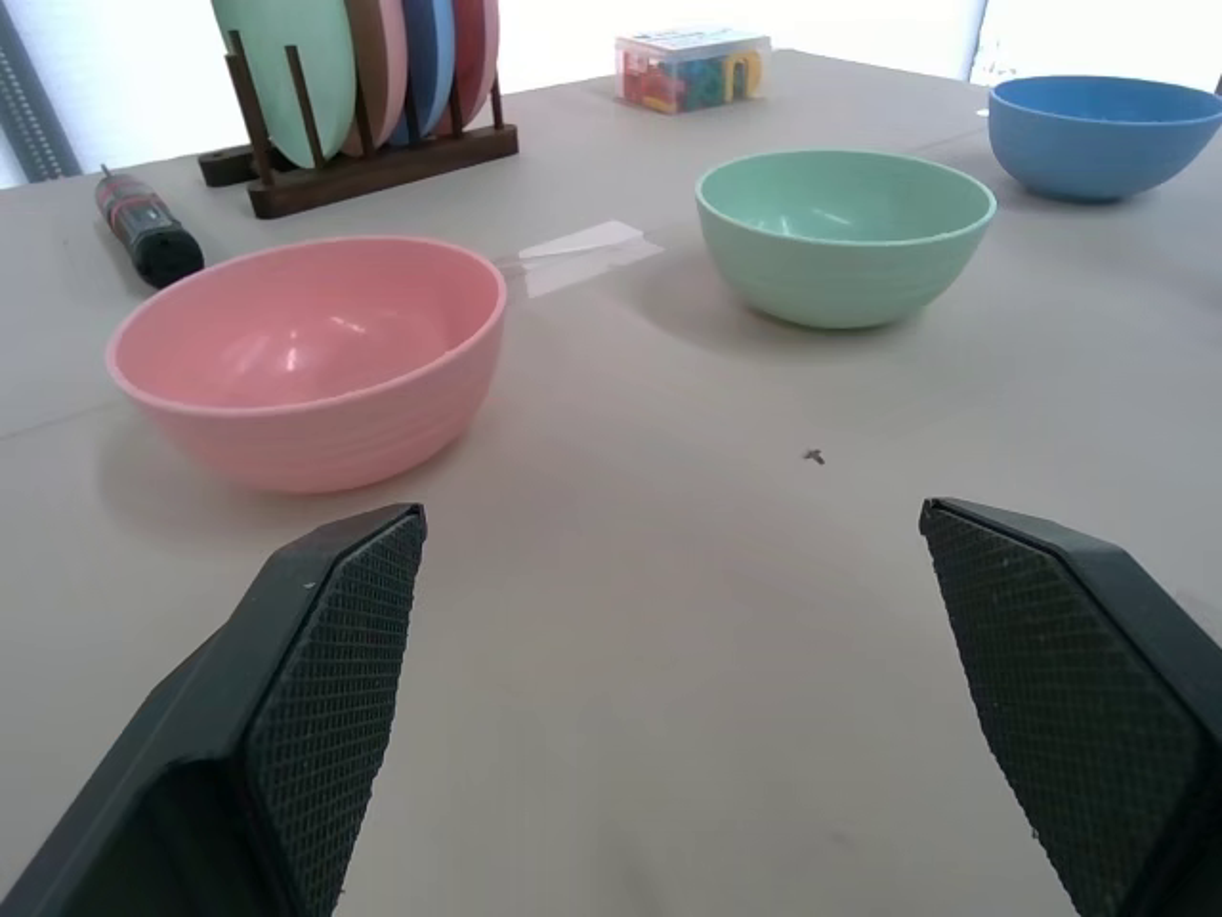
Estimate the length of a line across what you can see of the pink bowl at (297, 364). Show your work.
Real size: about 12.6 cm
Endpoints: (107, 364), (495, 364)
Apparent size = 495 - 107 = 388 px
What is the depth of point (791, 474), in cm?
27.6
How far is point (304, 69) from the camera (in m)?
0.514
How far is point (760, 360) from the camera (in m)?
0.342
